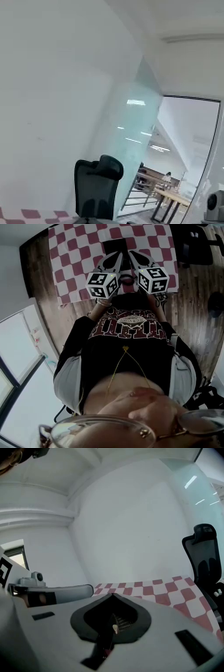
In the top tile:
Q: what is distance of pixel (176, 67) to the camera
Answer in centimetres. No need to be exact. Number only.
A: 241
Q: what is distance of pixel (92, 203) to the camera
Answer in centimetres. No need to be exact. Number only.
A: 84
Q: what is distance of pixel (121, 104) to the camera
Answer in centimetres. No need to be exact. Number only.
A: 162
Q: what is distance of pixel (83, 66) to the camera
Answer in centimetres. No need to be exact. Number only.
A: 123
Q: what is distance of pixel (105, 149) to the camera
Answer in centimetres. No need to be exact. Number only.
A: 148
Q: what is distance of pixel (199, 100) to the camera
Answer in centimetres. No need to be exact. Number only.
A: 205
